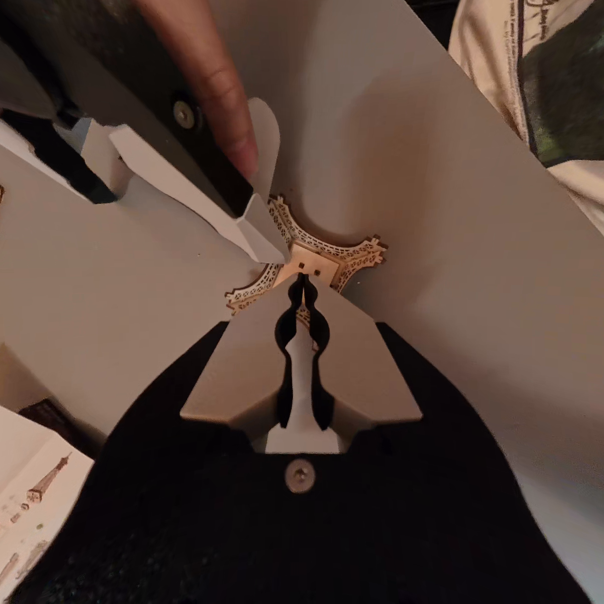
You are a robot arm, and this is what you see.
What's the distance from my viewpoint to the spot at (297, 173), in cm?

I'd say 16.2 cm.

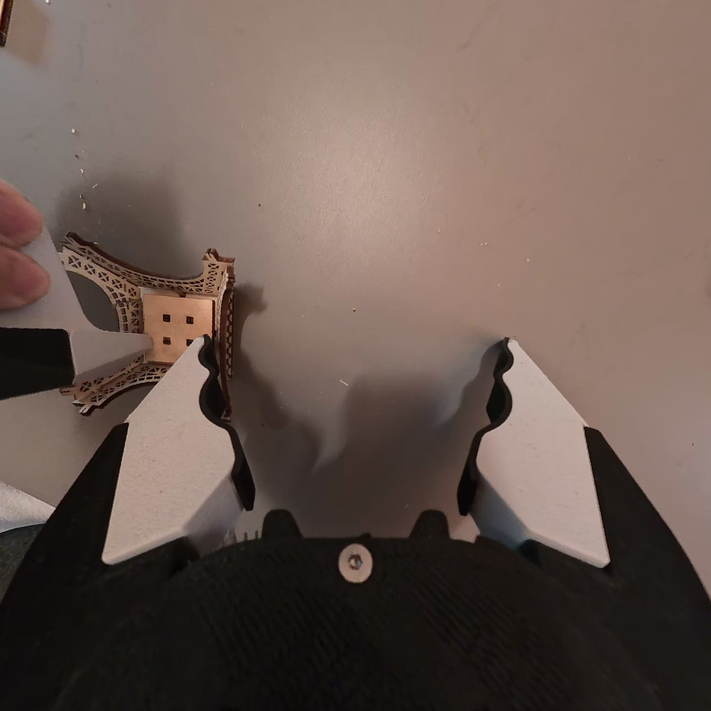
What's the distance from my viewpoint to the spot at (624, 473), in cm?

I'd say 6.9 cm.

